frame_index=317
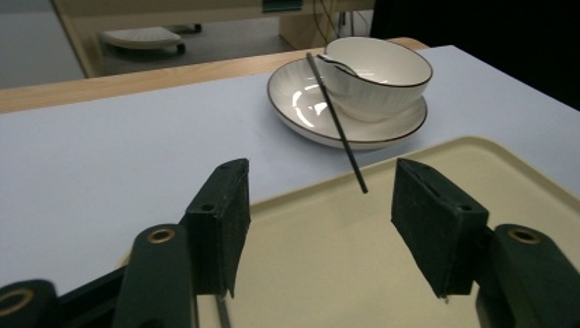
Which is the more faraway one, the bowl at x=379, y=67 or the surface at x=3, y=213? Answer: bowl at x=379, y=67
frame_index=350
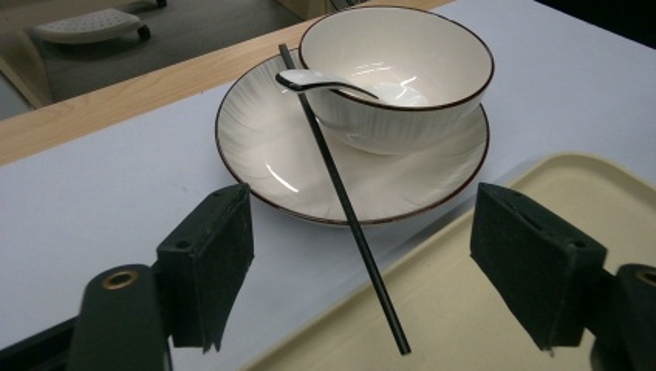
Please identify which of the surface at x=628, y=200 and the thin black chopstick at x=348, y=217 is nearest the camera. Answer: thin black chopstick at x=348, y=217
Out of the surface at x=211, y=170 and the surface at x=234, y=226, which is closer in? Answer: surface at x=234, y=226
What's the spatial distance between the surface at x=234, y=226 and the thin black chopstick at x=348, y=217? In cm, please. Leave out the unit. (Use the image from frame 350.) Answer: 9.1
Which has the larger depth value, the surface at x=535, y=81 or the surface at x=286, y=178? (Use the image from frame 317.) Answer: surface at x=535, y=81
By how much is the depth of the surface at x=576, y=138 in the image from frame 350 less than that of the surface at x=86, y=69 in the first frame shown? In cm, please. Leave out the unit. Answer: 96.1
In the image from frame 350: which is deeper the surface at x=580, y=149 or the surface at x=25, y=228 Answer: surface at x=580, y=149
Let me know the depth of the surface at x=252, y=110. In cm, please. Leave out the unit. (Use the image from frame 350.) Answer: 25.2
